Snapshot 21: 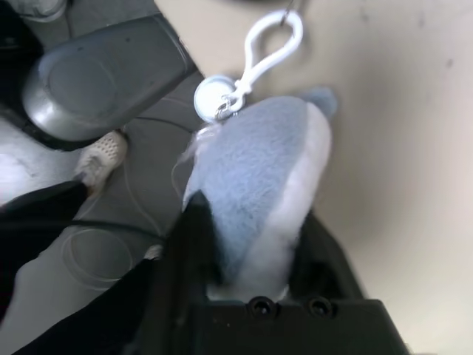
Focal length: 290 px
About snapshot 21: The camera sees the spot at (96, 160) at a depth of 74.4 cm.
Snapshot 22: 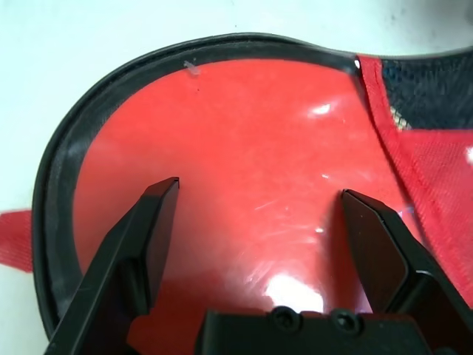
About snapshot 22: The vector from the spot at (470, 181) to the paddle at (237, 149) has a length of 10.8 cm.
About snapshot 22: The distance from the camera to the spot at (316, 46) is 16.9 cm.
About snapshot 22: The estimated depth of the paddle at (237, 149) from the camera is 14.0 cm.
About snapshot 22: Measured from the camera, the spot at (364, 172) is 13.7 cm away.
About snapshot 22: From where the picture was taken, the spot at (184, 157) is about 13.7 cm away.
